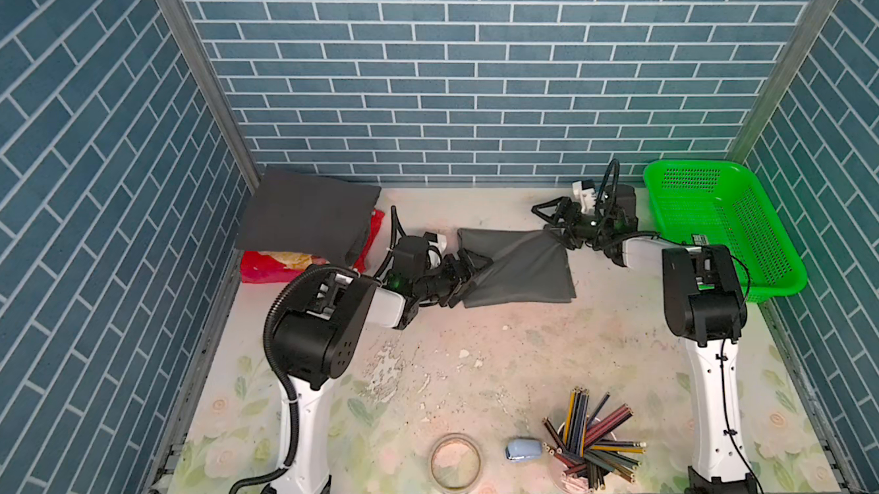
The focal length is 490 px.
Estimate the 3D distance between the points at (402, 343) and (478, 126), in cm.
52.0
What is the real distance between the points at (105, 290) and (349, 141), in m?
0.59
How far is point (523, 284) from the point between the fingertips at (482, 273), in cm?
9.2
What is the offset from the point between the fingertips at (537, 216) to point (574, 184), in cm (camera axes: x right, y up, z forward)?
8.3, 7.2, -0.9
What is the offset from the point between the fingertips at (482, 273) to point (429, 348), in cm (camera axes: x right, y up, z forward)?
-10.5, -14.2, -6.2
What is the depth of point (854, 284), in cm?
84.3
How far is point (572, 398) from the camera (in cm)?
72.7
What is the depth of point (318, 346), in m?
0.56
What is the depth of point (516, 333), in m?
0.98
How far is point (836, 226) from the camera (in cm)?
88.7
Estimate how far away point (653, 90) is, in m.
1.06
